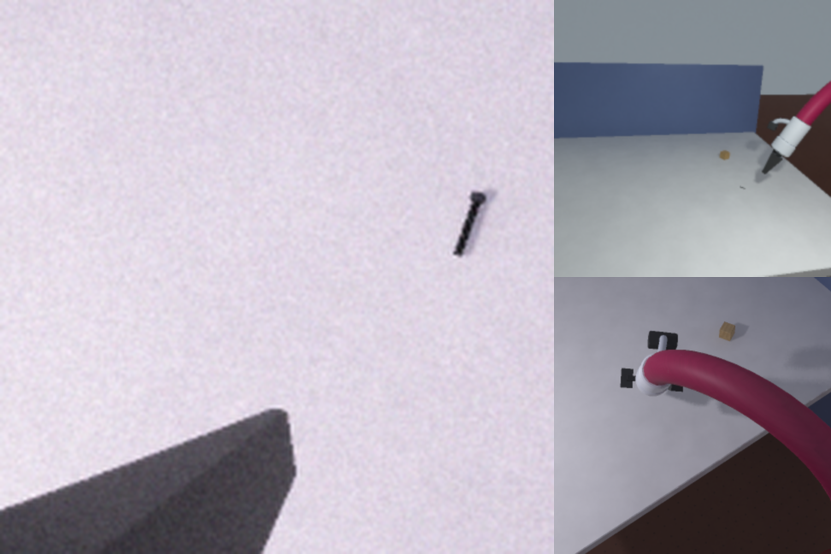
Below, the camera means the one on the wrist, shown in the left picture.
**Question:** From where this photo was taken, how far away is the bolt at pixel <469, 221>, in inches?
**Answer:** 8.3 inches

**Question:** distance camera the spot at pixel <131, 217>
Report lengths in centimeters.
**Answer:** 28.8 centimeters

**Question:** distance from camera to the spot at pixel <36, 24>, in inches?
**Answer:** 14.1 inches

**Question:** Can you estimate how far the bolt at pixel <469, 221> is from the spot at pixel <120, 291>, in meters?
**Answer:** 0.137 meters

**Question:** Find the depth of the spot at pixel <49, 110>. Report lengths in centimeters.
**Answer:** 33.3 centimeters

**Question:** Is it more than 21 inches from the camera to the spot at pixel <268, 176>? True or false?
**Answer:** False

